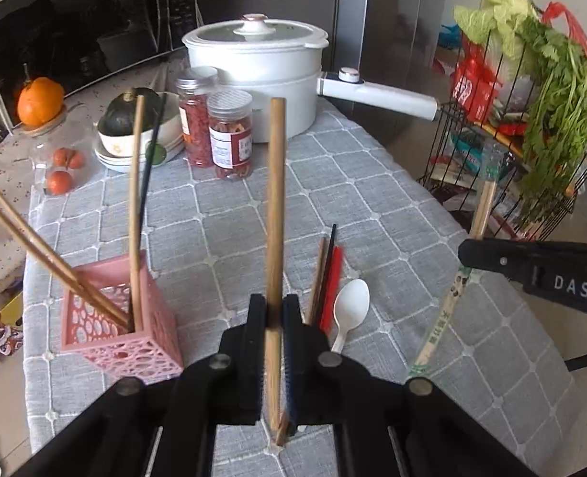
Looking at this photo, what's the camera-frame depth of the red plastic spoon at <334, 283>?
12.4 inches
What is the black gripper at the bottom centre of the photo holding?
A wooden chopstick
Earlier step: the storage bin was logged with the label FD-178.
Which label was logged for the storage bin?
The storage bin was logged with the label FD-178.
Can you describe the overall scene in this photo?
A table with a grey patterned cover holds a pink basket, several chopsticks, a spoon, lidded jars and a white pot with a long handle. Black gripper parts reach in from the bottom and the right. Leafy greens hang by a wire rack in the background.
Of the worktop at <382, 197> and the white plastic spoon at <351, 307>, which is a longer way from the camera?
the worktop
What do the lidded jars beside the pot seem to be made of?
Clear glass or plastic
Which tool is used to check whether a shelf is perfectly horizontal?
A spirit level
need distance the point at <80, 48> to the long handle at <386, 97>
21.7 inches
